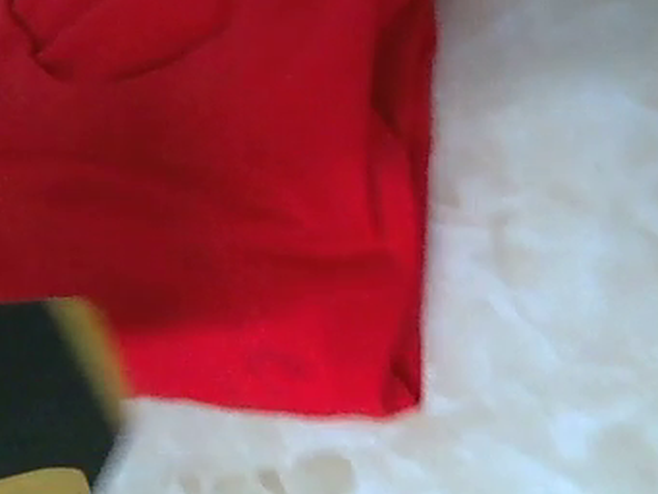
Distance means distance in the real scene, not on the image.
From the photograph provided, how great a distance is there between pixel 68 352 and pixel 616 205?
14.8 cm

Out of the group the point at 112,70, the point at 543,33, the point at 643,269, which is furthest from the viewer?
the point at 112,70

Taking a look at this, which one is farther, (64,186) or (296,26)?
(64,186)

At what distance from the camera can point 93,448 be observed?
6.73 inches

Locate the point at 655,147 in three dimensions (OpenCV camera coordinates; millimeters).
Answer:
(93, -28, 206)

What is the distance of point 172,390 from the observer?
26.1 centimetres

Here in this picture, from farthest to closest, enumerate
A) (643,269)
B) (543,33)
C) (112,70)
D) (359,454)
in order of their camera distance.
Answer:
(112,70) → (359,454) → (543,33) → (643,269)

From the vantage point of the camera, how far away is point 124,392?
18.2cm

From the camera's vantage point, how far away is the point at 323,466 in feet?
0.84

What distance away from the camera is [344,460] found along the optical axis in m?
0.25

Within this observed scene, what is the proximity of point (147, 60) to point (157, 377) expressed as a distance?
0.352ft

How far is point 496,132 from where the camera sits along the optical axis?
0.765 ft

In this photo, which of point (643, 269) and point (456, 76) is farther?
point (456, 76)

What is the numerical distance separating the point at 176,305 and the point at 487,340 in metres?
0.10

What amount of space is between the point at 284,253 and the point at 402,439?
7.0 cm

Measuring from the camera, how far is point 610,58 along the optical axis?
0.705ft

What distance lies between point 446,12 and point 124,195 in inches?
4.87

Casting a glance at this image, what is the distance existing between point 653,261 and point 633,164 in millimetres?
28

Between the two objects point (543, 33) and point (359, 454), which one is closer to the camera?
point (543, 33)

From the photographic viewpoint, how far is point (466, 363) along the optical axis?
23.2 centimetres

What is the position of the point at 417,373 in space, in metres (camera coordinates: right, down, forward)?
(0.028, 0.040, 0.239)

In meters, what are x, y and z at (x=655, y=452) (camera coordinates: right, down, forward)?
(0.089, 0.057, 0.200)

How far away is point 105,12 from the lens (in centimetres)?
27.6
